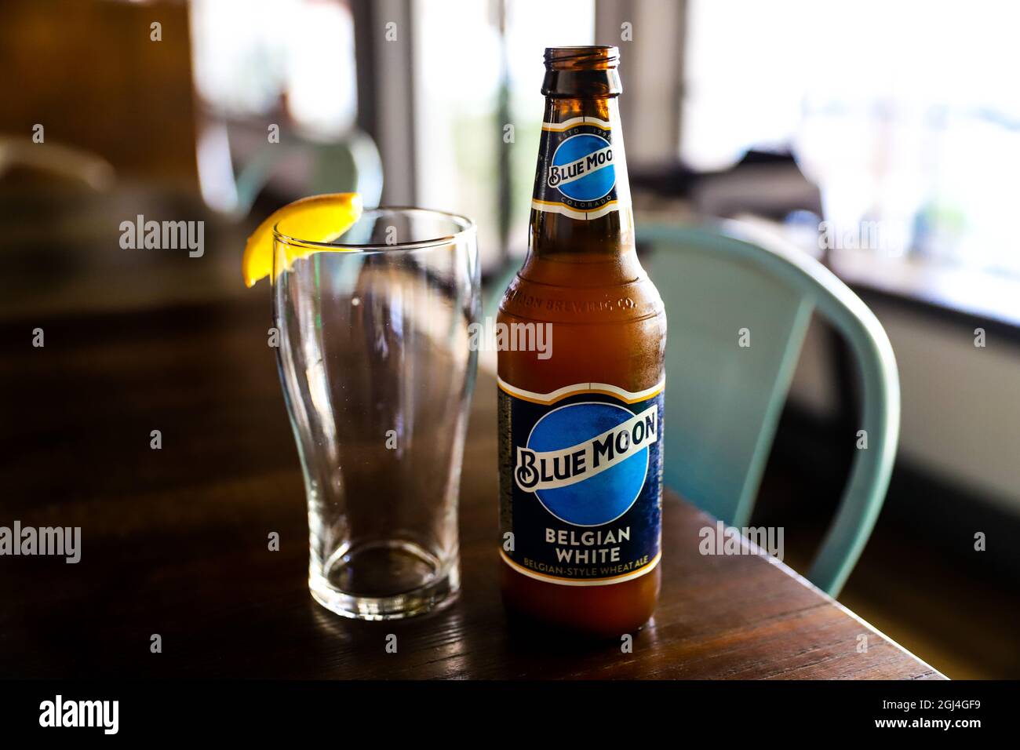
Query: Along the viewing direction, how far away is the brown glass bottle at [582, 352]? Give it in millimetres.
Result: About 552 millimeters.
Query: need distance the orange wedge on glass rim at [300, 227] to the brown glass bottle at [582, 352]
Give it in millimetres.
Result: About 124 millimeters.
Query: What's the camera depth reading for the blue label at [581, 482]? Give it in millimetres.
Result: About 546 millimeters.
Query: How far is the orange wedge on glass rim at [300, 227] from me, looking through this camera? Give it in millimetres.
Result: About 578 millimeters.
